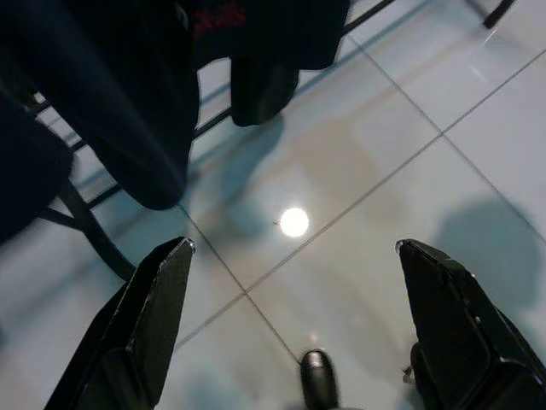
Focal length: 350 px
Tell me the distance from the camera to the surface at column 323, row 328. (in m) 0.693 m
Checking: how far is the surface at column 328, row 375 from my camera right now (m)? 0.665 m
Estimate how far from the lens the surface at column 268, row 233 is. (in m) 0.747 m
Tell me the distance from the viewpoint to the surface at column 229, row 137. (in m) 0.820 m
